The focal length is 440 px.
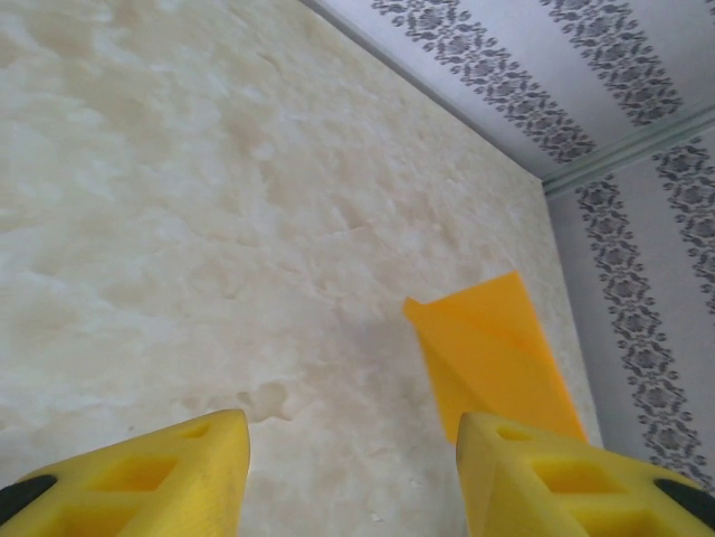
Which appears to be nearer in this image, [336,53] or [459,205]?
[336,53]

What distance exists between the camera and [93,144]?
276 mm

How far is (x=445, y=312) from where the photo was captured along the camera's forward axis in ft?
1.00

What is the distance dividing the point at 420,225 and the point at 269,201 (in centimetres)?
20.4

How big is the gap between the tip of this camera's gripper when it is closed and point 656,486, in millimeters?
53

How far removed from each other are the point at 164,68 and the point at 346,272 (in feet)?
0.71

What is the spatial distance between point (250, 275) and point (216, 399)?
92 mm

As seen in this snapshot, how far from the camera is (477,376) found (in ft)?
0.94

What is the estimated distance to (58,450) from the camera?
0.22 metres

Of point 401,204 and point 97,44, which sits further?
point 401,204

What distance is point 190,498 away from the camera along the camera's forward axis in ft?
0.21

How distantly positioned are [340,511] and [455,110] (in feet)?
1.91

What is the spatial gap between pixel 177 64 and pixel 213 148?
2.85 inches

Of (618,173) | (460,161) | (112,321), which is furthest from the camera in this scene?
(618,173)

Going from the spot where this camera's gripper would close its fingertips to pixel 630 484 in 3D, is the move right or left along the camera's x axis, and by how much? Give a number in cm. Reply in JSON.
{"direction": "right", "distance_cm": 3.9}

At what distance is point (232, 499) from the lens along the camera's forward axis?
3.32 inches

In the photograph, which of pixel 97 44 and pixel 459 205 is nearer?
pixel 97 44

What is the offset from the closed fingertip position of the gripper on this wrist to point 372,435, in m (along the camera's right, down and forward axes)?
(0.017, 0.099, 0.263)

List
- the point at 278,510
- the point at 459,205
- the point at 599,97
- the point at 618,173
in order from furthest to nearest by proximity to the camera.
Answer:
1. the point at 618,173
2. the point at 599,97
3. the point at 459,205
4. the point at 278,510

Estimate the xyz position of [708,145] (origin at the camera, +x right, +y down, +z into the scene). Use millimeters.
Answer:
(575, -202, 696)

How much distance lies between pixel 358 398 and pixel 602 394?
54.3cm

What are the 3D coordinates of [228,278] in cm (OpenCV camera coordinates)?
(-8.6, 0.4, 31.2)

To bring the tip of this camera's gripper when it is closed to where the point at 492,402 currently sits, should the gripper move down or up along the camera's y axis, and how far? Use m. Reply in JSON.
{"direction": "down", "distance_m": 0.049}

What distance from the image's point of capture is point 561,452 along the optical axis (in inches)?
2.84

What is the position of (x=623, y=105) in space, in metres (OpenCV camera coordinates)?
(0.438, -0.266, 0.696)

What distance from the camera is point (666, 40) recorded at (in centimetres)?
58.2

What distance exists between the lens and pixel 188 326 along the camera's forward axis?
0.923ft
